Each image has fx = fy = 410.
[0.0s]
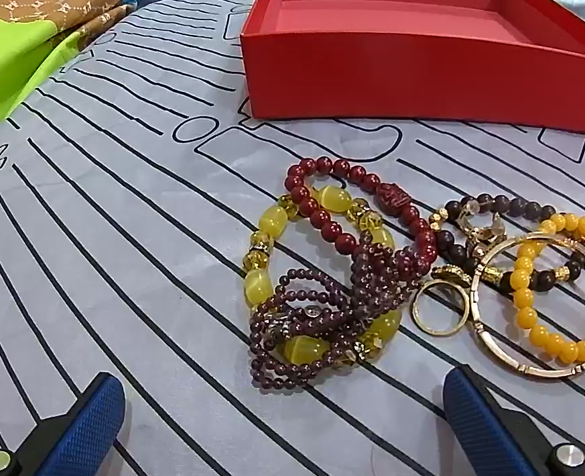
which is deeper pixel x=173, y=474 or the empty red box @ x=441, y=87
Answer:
empty red box @ x=441, y=87
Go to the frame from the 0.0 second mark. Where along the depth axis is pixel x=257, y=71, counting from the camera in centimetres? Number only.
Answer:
18.8
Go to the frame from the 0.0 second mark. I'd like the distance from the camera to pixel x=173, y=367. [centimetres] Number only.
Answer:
12.5
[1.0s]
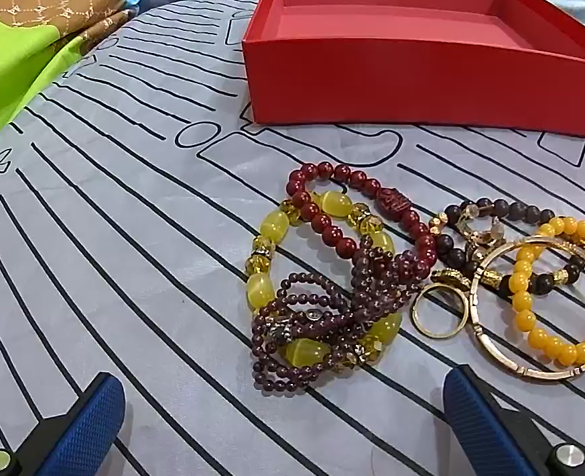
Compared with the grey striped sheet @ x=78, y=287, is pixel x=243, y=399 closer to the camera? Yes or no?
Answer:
yes
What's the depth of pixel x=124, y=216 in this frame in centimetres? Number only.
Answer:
17.7
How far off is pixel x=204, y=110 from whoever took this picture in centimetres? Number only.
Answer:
23.4
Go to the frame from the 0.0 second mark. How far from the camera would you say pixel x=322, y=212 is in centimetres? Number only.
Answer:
15.5
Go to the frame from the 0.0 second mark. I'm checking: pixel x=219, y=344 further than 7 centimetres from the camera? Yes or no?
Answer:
yes
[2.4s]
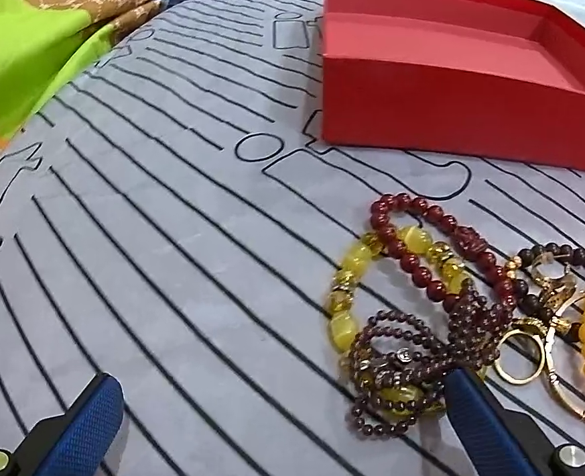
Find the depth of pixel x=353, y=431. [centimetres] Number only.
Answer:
11.5
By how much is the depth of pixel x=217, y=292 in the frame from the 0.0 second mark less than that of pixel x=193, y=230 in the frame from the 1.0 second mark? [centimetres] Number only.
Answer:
2.4
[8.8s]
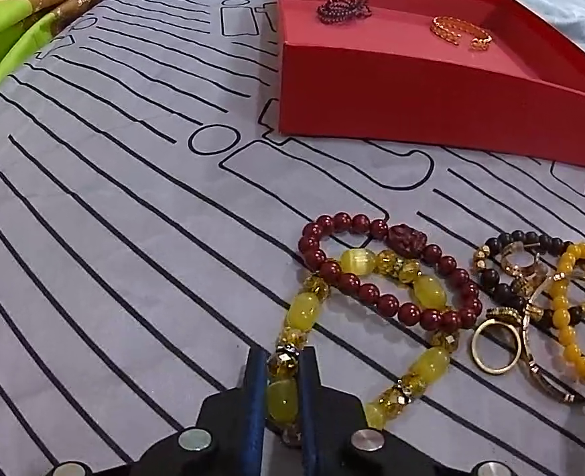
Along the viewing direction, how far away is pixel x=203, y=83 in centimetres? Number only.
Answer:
23.1
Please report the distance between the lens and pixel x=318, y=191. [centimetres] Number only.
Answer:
17.6
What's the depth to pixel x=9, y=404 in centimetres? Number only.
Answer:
10.3
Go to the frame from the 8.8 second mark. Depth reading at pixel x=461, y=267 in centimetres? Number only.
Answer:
15.7
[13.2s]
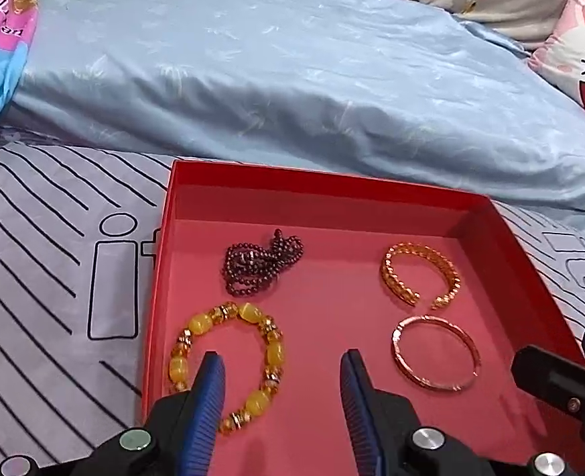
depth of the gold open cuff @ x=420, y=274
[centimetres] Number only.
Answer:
28.4
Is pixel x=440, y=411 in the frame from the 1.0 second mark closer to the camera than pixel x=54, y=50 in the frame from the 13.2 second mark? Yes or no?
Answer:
yes
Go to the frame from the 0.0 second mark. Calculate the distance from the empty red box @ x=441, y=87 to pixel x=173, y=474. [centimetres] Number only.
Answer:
20.0
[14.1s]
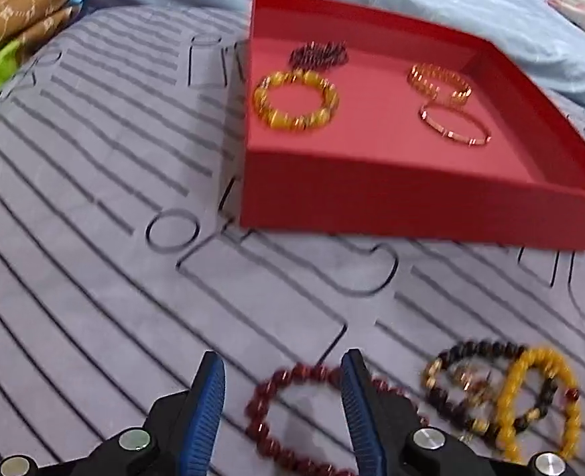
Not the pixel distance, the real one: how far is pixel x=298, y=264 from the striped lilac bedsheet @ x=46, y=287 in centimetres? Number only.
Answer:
11.4
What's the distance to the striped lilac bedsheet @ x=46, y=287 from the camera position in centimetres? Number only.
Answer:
15.5
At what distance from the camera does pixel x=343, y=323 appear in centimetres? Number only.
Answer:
17.2
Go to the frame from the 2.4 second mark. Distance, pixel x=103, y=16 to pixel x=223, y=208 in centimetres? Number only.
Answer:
31.0
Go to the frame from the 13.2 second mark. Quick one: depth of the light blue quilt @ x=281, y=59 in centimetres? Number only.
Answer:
44.4
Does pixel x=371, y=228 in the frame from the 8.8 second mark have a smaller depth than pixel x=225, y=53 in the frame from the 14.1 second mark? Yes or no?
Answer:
yes
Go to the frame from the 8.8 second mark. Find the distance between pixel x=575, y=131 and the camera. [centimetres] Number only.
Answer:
19.1
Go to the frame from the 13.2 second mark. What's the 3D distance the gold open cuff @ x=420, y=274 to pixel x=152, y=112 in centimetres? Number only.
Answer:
28.8
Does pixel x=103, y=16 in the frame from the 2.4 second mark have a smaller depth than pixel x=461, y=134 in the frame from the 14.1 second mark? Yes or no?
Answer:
no
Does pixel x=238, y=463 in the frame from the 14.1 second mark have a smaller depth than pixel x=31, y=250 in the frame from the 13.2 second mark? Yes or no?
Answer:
yes
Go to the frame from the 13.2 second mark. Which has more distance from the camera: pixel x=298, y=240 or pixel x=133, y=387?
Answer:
pixel x=298, y=240
